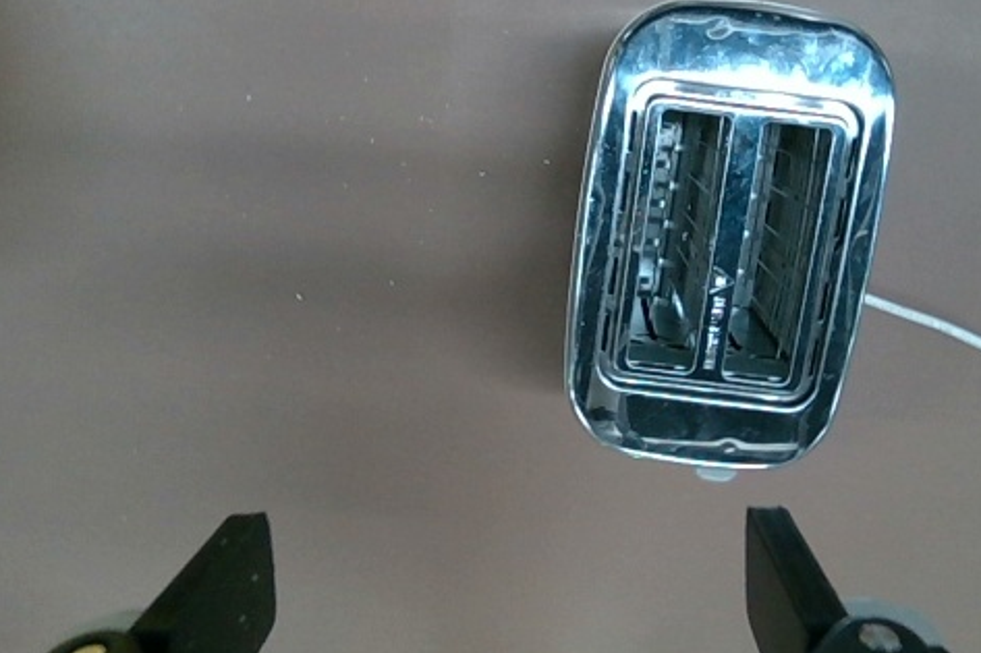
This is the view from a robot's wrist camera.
Gripper-view vertical move to the toaster:
Up
the toaster left-right offset:
Right: 4.0 inches
fingertip plane to the toaster:
10.2 inches
